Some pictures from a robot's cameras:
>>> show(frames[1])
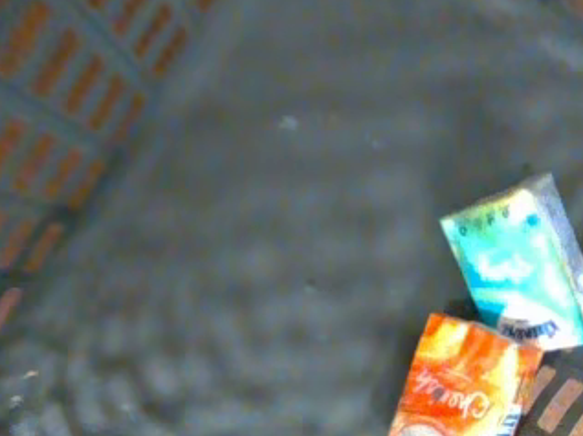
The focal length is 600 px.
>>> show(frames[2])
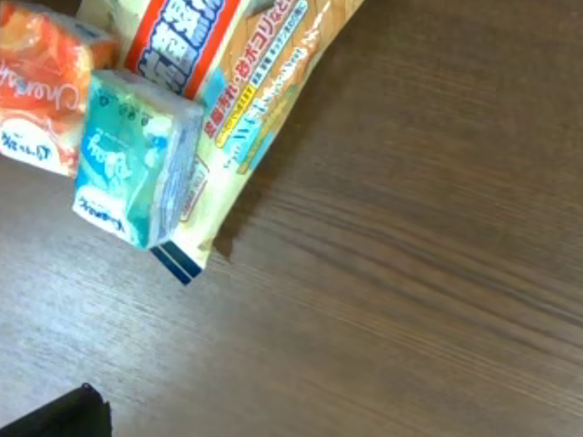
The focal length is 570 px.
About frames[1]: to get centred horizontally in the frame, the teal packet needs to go left.
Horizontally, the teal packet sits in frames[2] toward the left.
